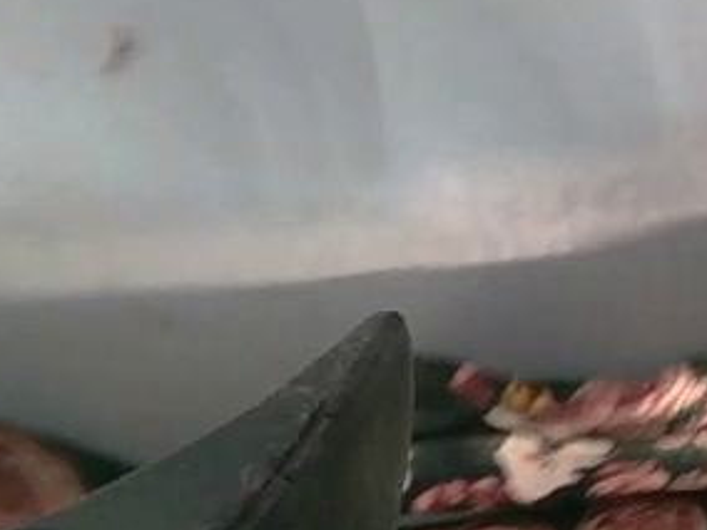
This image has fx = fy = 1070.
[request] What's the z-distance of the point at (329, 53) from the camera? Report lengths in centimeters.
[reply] Roughly 15.8 cm.
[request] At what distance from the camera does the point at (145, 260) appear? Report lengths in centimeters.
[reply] Estimated at 17.7 cm.
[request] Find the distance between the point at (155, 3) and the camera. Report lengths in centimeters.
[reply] Depth: 15.8 cm.
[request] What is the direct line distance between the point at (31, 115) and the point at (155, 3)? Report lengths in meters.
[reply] About 0.026 m.
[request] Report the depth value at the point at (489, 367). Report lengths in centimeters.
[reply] Estimated at 18.0 cm.
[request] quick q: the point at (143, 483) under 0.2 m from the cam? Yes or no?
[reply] Yes.
